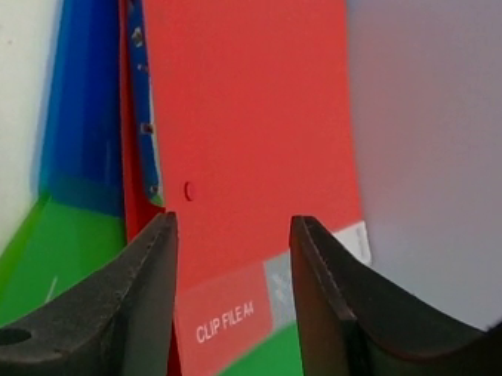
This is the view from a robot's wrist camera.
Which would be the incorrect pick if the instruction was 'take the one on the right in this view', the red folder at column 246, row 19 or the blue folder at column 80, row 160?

the blue folder

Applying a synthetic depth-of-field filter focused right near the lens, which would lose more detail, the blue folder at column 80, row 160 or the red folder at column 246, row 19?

the red folder

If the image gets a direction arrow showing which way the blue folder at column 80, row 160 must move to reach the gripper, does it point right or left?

right

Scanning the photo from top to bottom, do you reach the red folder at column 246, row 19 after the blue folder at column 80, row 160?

no

